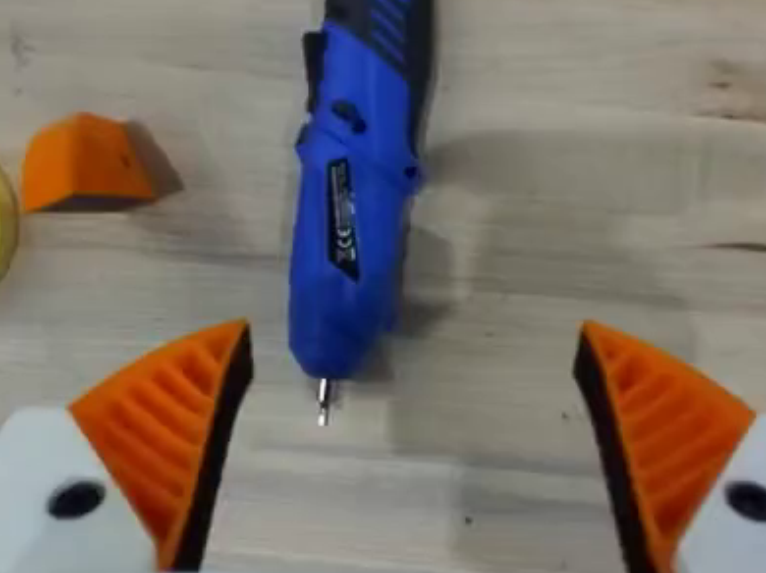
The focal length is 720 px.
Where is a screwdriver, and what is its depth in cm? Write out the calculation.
Position in the image: (372, 46)
Endpoints: (300, 186), (414, 192)
Size in the image = √((414 - 300)² + (192 - 186)²) = 114 px
Physical size ≈ 5.0 cm
Distance = focal length · physical size / size in the image = 720 · 5.0 / 114 = 31.6 cm
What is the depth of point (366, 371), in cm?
35.9
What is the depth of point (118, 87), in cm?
34.1
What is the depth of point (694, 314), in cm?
35.4
